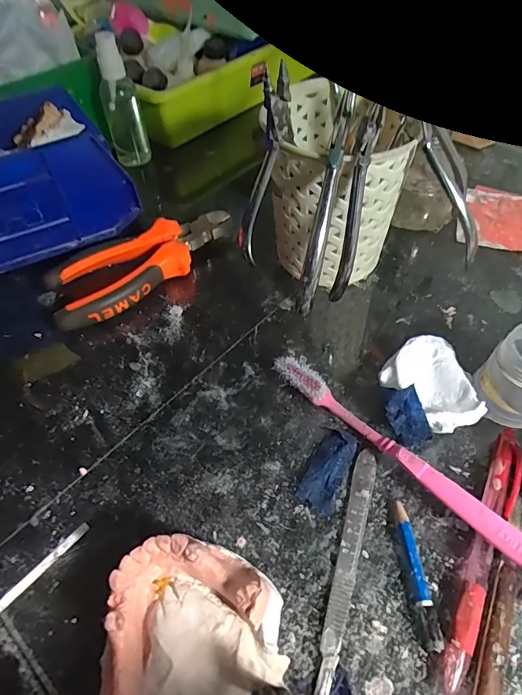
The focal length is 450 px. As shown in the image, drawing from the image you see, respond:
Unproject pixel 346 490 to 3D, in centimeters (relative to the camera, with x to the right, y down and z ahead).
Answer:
(4.7, 7.8, 24.4)

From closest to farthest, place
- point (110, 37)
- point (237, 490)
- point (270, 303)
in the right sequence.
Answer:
point (237, 490) → point (270, 303) → point (110, 37)

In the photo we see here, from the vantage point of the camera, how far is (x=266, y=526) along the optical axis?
235mm

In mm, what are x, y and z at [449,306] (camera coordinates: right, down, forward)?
(137, -30, 323)

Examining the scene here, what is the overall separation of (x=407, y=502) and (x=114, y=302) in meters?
0.229

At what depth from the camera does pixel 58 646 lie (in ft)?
0.685

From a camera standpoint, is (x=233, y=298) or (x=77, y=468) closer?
(x=77, y=468)

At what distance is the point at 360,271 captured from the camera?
0.336 metres

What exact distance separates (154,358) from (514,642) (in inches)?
9.77

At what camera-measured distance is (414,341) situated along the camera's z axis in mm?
280

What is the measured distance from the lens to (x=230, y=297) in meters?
0.338

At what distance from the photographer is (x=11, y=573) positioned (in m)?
0.226

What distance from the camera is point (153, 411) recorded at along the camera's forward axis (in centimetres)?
28.0

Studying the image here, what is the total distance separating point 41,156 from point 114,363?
16.8 centimetres

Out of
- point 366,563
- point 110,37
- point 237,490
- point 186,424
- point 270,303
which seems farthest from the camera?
point 110,37

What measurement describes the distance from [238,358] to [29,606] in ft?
0.579

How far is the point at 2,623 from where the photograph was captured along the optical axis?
0.213 metres

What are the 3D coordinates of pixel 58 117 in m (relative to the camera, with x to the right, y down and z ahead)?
(-0.155, -0.176, 0.340)

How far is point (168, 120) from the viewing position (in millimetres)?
435

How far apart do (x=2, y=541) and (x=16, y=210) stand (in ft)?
0.765

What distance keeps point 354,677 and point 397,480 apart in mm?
95

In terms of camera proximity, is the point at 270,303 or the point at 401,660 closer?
the point at 401,660

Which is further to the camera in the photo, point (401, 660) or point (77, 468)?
point (77, 468)
